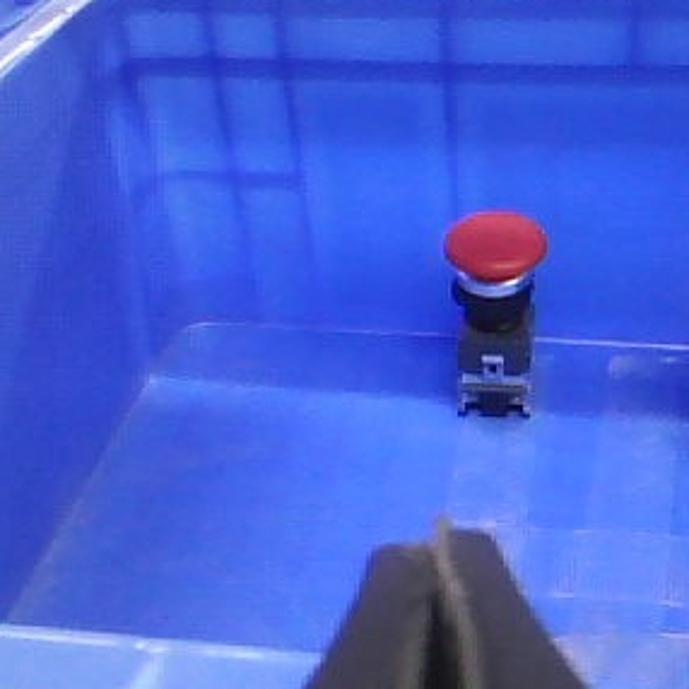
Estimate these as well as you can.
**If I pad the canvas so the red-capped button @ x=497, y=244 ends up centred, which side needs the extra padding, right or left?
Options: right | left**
right

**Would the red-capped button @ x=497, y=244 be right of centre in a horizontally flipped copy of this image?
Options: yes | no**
no

